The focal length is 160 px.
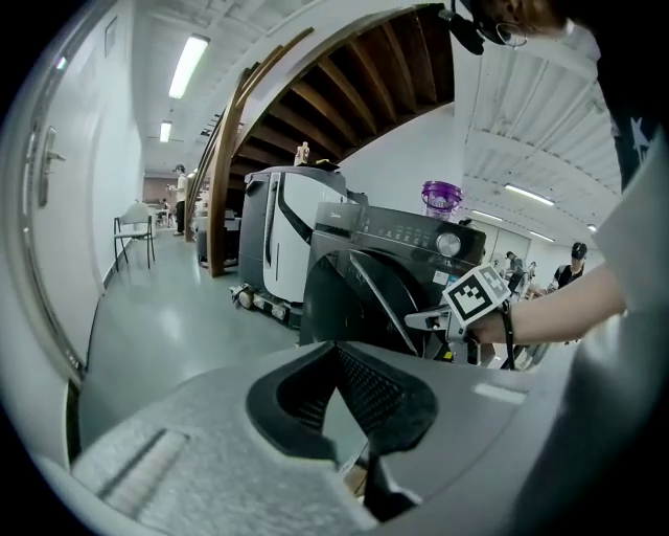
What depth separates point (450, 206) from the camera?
0.509 metres

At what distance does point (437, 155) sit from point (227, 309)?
2.601m

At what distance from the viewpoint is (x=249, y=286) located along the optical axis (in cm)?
119.7

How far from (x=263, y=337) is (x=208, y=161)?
2.309 m

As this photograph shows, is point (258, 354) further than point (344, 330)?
Yes

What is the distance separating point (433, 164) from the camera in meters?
1.432

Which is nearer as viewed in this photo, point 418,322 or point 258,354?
point 418,322

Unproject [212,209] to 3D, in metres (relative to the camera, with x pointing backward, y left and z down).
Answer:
(-1.283, 1.199, -0.583)

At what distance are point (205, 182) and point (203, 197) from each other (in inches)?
27.80

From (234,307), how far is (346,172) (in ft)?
6.601

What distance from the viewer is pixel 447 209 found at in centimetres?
51.4

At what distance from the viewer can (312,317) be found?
26.70 inches

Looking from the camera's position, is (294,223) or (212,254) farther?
(212,254)

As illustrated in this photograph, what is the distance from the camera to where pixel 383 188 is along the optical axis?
1736mm

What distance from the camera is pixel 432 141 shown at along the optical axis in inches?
53.26

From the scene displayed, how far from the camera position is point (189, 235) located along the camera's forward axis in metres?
2.545

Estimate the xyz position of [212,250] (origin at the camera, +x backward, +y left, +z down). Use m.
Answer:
(-1.411, 1.270, -0.189)

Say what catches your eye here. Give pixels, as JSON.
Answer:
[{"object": "floor", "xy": [158, 326]}]
